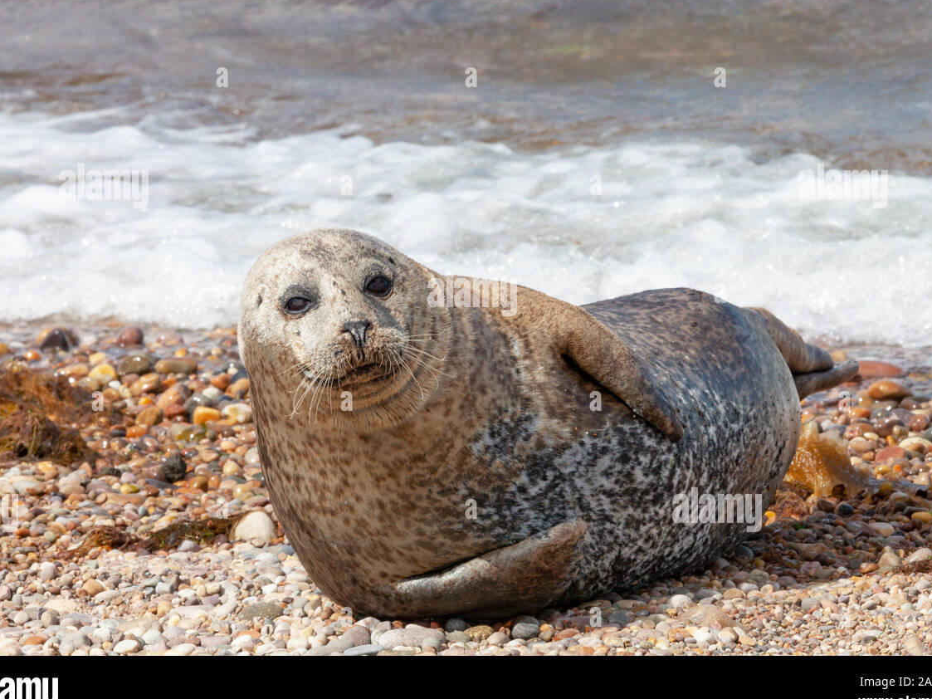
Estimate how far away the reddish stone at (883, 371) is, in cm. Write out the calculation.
Edges: (858, 371), (903, 371)
Actual size ≈ 24.3 cm
Size in the image = 903 - 858 = 45 px
Focal length ≈ 1240 px
Depth = focal length × actual size / size in the image = 1240 × 24.3 / 45 = 669.6 cm
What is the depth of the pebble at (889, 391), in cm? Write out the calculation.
Edges: (866, 390), (909, 390)
Actual size ≈ 21.8 cm
Size in the image = 909 - 866 = 43 px
Depth = focal length × actual size / size in the image = 1240 × 21.8 / 43 = 628.7 cm
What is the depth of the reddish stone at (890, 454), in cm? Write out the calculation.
Edges: (874, 457), (905, 452)
Actual size ≈ 14.5 cm
Size in the image = √((905 - 874)² + (457 - 452)²) = 31 px
Depth = focal length × actual size / size in the image = 1240 × 14.5 / 31 = 580.0 cm
